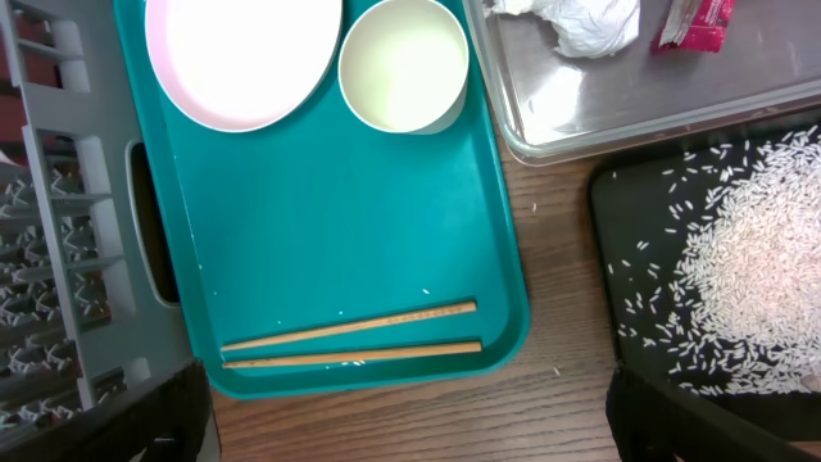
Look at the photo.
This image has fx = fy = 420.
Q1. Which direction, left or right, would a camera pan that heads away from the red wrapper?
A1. left

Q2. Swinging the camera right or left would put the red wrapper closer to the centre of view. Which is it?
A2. right

